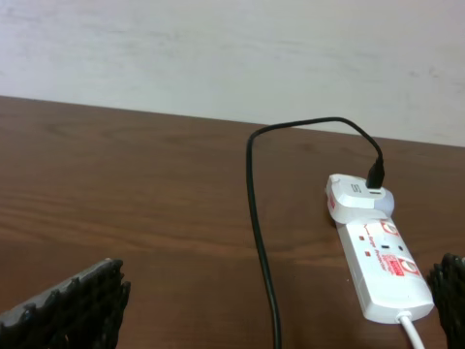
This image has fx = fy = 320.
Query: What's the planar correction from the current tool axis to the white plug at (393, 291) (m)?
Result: 0.105 m to the right; 0.135 m down
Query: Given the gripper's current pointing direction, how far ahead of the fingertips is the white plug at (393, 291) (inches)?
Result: about 5.2 in
